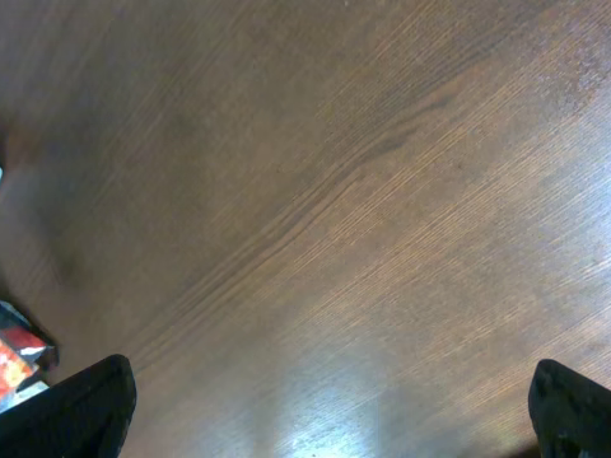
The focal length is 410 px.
> Camera distance of the spot at pixel 312,433 in centimeters? Roughly is fine. Write numbers in words.
Forty-six centimetres
> Is the spot at pixel 45,164 farther from the camera than the spot at pixel 38,323, or is it the other way around?
The spot at pixel 38,323
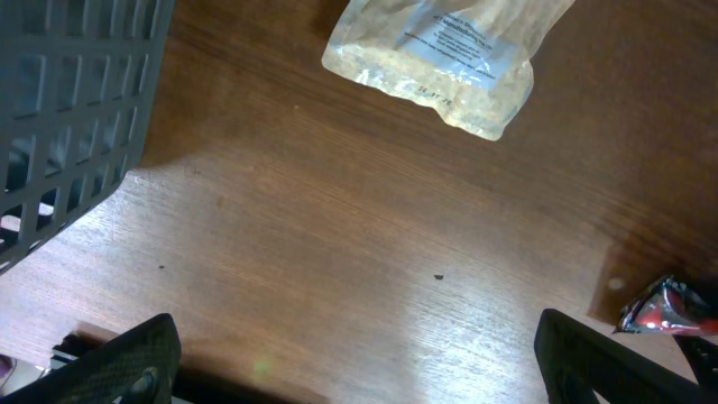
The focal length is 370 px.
> Camera distance of the spot at pixel 323,348 in centimeters? Roughly is fine. Write numbers in words.
Thirty-seven centimetres
> Is the spot at pixel 171,56 farther from the camera than the spot at pixel 432,351, or is it the other way around?
The spot at pixel 432,351
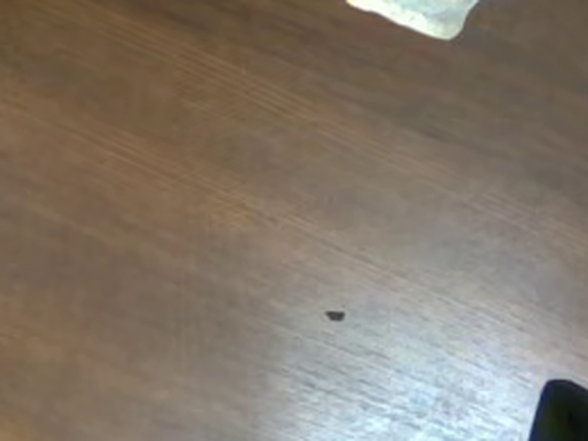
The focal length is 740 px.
> Camera distance of the spot at pixel 407,171 in centimeters? Roughly is fine. Write numbers in words.
Thirty-two centimetres
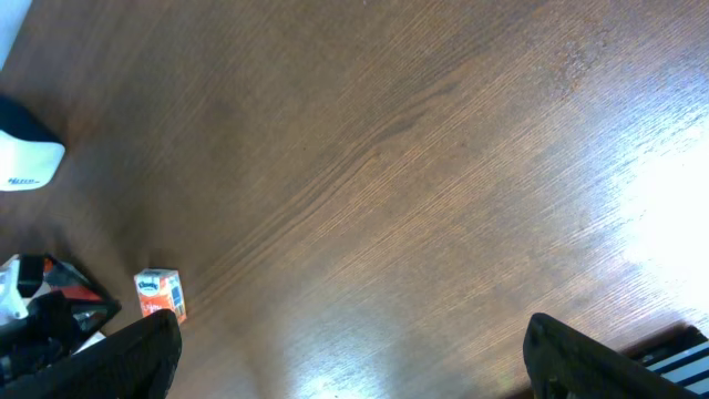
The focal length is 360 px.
> Camera distance of the spot at pixel 423,272 in centimeters? Roughly is fine. Write numbers in words.
Thirty-nine centimetres
